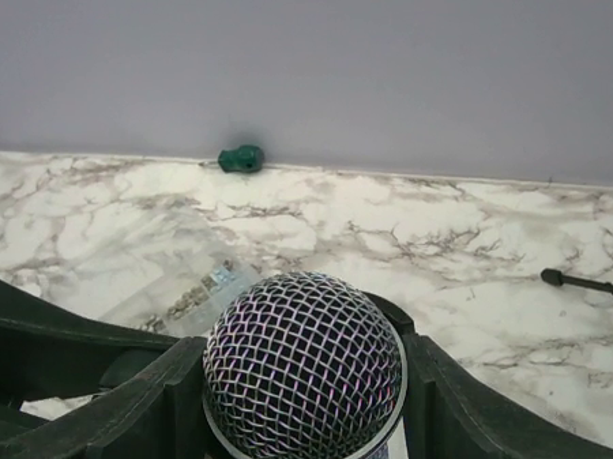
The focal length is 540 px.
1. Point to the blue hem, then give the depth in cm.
I don't see a blue hem.
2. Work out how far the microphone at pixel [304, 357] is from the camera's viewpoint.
Measured from the camera, the microphone at pixel [304, 357] is 11.8 cm away.
